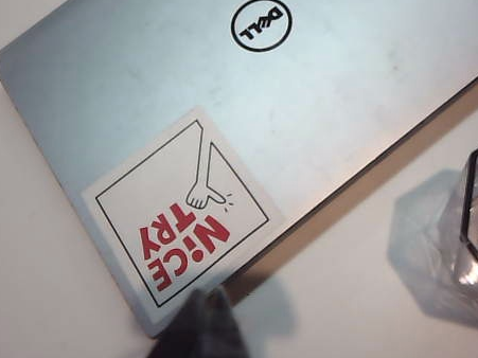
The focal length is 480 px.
Does the white sticker @ (181, 213) surpass 2 inches in width?
Options: No | Yes
-> Yes
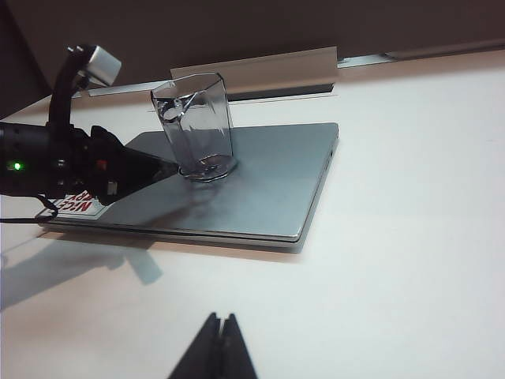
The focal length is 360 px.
Does the cup @ (192, 108) surpass 4 inches in width?
Options: Yes | No
-> No
